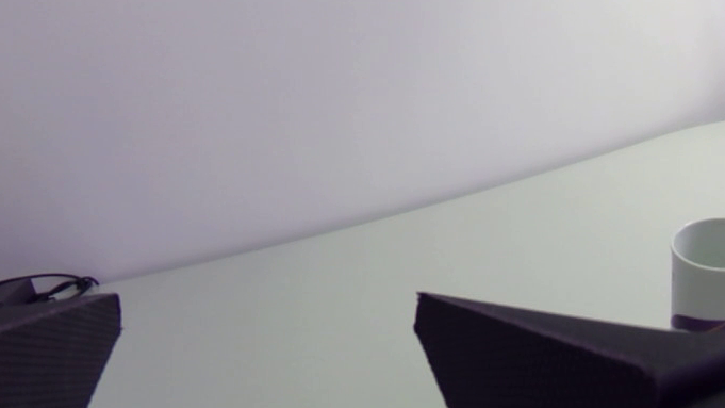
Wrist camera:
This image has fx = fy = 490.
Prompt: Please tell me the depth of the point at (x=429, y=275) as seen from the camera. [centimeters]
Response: about 56.8 cm

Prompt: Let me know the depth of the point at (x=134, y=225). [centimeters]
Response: about 76.8 cm

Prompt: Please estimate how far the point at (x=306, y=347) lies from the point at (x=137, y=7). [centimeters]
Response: about 58.8 cm

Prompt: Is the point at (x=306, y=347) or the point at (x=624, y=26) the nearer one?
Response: the point at (x=306, y=347)

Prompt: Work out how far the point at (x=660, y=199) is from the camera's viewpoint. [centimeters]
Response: about 58.4 cm

